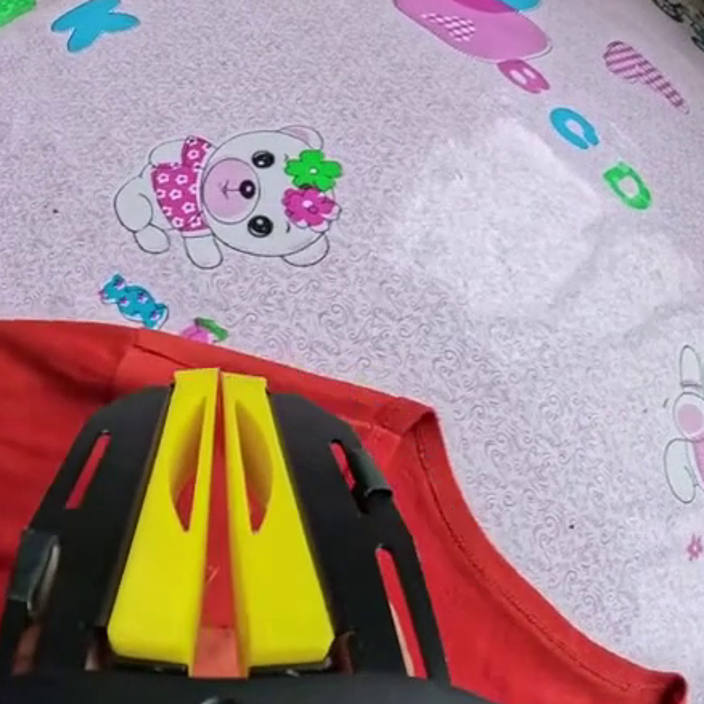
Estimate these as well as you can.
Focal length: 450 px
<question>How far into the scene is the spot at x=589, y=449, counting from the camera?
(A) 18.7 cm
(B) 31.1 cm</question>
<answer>(B)</answer>
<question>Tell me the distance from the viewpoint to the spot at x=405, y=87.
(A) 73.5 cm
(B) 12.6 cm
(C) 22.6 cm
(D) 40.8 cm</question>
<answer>(D)</answer>
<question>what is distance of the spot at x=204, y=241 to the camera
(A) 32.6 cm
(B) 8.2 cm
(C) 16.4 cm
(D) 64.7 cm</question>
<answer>(A)</answer>
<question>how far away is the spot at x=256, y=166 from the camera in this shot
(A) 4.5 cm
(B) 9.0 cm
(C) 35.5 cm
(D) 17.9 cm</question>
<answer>(C)</answer>
